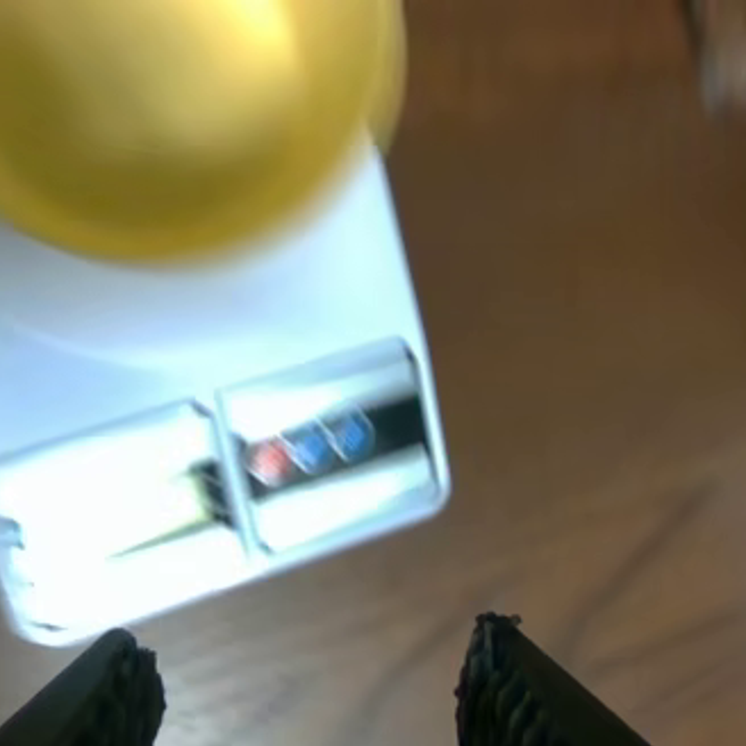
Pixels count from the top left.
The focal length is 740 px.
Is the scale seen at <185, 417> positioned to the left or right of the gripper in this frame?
Left
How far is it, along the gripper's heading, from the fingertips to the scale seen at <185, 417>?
~0.133 m
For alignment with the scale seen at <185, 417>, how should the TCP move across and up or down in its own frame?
Left by 0.038 m, down by 0.030 m
